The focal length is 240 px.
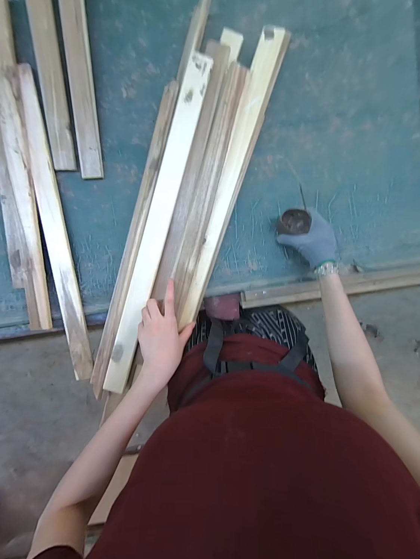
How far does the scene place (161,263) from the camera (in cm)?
44.9

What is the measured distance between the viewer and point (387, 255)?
1.623 feet

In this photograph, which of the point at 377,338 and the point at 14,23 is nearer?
the point at 14,23

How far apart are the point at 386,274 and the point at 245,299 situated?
0.960 ft

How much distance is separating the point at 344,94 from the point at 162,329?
1.867 ft

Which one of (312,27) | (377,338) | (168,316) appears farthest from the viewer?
(377,338)

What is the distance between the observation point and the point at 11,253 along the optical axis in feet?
1.62

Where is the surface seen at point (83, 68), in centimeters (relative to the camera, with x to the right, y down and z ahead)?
(-22.8, -38.3, 44.1)

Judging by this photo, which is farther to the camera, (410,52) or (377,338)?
(377,338)

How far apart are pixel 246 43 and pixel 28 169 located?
47.3 cm

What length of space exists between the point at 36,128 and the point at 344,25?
61.8 centimetres

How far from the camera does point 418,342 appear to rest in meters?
1.36

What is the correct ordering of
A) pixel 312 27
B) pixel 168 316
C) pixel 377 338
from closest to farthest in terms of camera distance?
pixel 168 316, pixel 312 27, pixel 377 338

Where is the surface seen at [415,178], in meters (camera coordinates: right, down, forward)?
(0.421, -0.207, 0.498)

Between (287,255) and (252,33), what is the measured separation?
0.42 m

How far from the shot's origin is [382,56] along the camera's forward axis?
0.47 m

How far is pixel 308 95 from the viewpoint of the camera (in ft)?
1.57

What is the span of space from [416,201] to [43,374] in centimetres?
170.0

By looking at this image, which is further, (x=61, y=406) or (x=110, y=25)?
(x=61, y=406)

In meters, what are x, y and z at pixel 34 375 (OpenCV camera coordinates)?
(-0.950, 0.518, 1.316)

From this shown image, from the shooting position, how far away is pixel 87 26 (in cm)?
43.8

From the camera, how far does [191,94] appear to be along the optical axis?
40.9 cm

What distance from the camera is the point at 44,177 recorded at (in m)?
0.47
